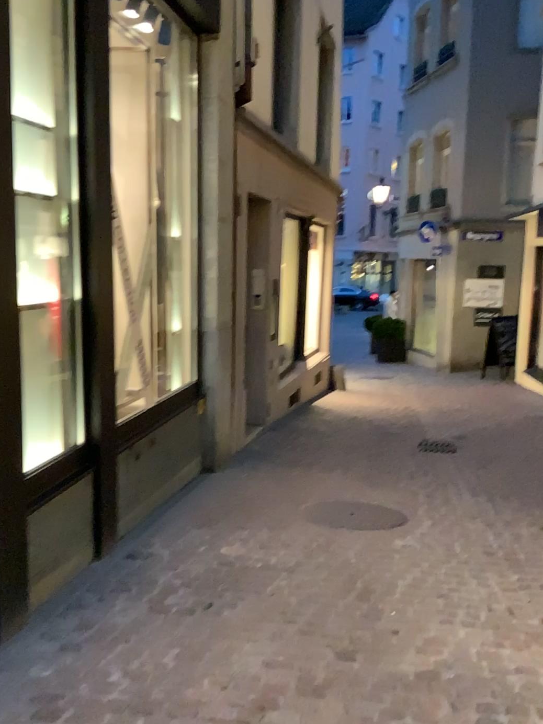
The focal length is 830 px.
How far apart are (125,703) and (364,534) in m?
2.21

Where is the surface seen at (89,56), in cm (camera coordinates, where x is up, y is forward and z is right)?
(141, 394, -84)

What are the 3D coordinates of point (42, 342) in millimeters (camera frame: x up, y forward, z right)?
(74, 3353, -904)

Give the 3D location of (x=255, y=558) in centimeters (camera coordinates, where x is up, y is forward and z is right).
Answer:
(-100, 420, -8)

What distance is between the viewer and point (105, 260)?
163 inches

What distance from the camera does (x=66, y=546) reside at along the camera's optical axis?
391 cm

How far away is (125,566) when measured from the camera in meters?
4.04

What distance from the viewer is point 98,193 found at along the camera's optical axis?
13.2 ft

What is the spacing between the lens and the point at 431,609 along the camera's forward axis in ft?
11.8

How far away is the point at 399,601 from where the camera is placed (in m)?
3.67

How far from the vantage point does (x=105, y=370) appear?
4.09m

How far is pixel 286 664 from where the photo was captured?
3.00 metres

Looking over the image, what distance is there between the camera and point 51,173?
347cm
